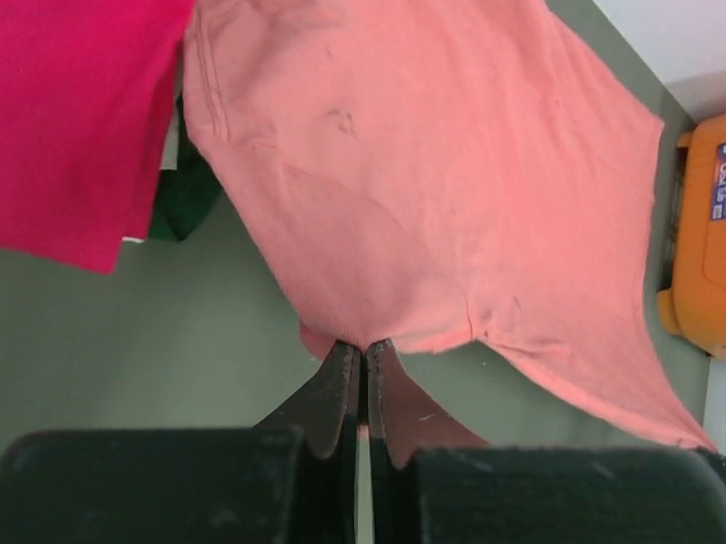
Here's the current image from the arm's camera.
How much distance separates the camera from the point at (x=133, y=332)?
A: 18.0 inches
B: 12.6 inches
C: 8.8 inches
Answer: B
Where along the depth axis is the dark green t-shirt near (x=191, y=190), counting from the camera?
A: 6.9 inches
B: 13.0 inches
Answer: B
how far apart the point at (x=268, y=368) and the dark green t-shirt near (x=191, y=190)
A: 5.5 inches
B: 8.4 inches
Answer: A
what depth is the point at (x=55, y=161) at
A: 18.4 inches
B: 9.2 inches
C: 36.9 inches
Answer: B
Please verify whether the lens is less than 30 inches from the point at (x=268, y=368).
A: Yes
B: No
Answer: A
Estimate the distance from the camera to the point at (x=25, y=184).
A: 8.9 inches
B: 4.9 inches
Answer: A
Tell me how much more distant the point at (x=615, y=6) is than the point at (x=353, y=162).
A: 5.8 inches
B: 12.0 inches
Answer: B
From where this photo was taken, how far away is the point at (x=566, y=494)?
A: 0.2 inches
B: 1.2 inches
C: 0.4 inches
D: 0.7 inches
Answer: B
